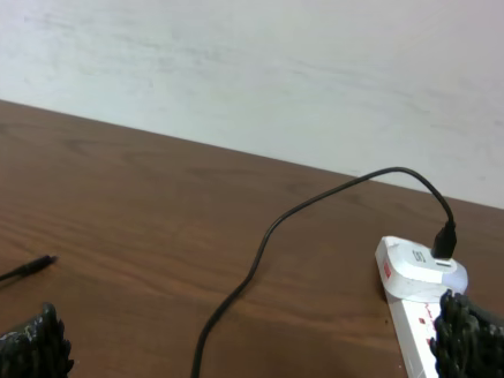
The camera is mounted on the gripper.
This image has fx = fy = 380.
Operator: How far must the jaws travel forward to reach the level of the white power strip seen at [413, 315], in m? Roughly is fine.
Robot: Around 0.18 meters.
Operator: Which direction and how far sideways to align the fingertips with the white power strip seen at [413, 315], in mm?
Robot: Right 146 millimeters.
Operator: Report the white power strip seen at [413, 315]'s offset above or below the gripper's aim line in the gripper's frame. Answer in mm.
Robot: Down 148 millimeters.
